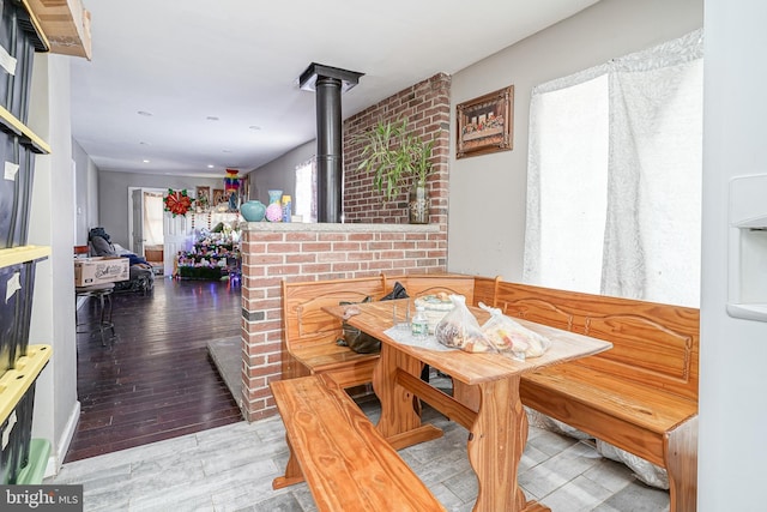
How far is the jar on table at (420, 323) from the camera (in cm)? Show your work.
Opposite edges: (420, 305), (419, 337)
True span ~ 13.2 cm
Span in the image = sqrt((420 - 419)**2 + (337 - 305)**2) = 32 px
Focal length ~ 390 px
Distance = focal length * true span / span in the image = 390 * 13.2 / 32 = 160.9 cm
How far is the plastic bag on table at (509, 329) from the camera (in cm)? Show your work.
Opposite edges: (478, 304), (548, 348)
True span ~ 30.2 cm
Span in the image = sqrt((548 - 478)**2 + (348 - 304)**2) = 83 px
Distance = focal length * true span / span in the image = 390 * 30.2 / 83 = 141.9 cm
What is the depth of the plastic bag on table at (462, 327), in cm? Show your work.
Opposite edges: (450, 294), (486, 352)
True span ~ 25.5 cm
Span in the image = sqrt((486 - 450)**2 + (352 - 294)**2) = 68 px
Distance = focal length * true span / span in the image = 390 * 25.5 / 68 = 146.2 cm
